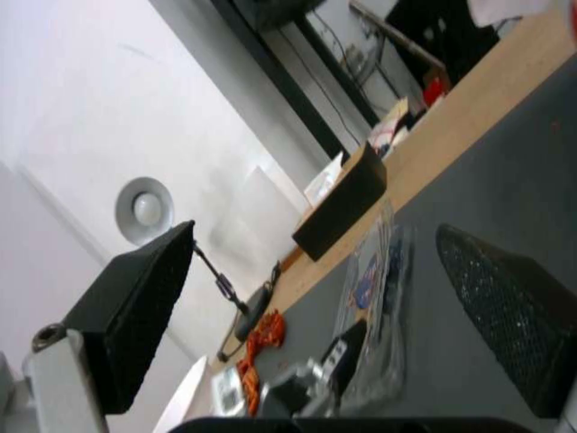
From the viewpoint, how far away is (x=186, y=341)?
1292 mm

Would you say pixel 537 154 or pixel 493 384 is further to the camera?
pixel 537 154

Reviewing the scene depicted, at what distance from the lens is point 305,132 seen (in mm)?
998

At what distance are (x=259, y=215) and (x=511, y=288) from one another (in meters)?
0.829

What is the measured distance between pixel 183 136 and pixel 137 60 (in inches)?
7.82

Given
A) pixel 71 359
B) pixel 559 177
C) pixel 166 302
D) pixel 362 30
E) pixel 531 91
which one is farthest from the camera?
pixel 362 30

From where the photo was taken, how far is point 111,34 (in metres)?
0.824

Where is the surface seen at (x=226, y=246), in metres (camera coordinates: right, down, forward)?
(-0.221, 0.073, 1.013)

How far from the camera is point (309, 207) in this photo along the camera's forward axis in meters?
0.774

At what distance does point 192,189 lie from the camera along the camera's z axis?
95.6cm

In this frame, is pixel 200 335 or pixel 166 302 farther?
pixel 200 335

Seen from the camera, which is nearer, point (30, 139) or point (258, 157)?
point (258, 157)

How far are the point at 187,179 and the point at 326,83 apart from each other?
2.357ft

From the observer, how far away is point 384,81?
5.360ft

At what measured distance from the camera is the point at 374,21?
88.43 inches

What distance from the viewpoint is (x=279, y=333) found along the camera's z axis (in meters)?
0.602

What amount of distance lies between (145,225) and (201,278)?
0.454m

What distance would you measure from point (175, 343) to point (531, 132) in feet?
4.392

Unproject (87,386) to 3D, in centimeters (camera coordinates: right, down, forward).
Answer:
(-4.3, 2.6, 6.1)

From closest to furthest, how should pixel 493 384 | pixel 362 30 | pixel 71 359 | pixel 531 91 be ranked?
pixel 71 359 < pixel 493 384 < pixel 531 91 < pixel 362 30

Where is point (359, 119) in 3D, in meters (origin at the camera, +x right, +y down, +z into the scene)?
(0.316, -0.341, 1.338)

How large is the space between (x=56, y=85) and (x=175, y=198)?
47.3 cm

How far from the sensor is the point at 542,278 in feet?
0.267
